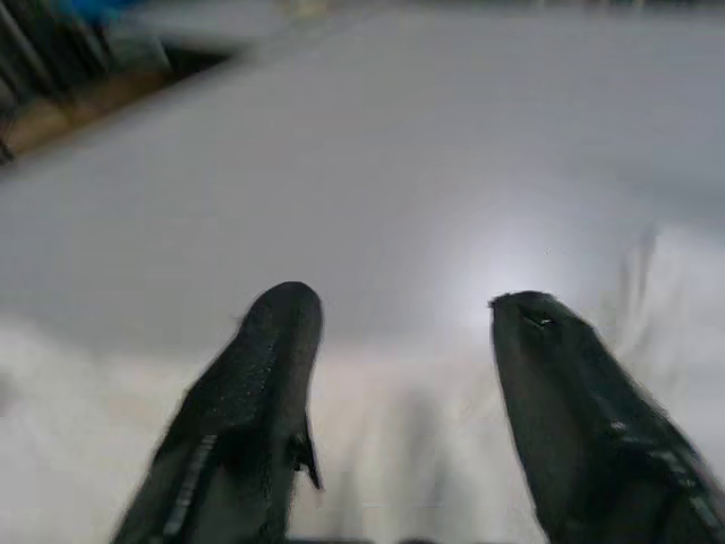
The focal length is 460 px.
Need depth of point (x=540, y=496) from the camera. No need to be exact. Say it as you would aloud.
seventy-eight millimetres
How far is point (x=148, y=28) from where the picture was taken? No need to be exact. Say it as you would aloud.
nine hundred fifteen millimetres
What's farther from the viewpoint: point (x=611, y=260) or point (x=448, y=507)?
point (x=611, y=260)
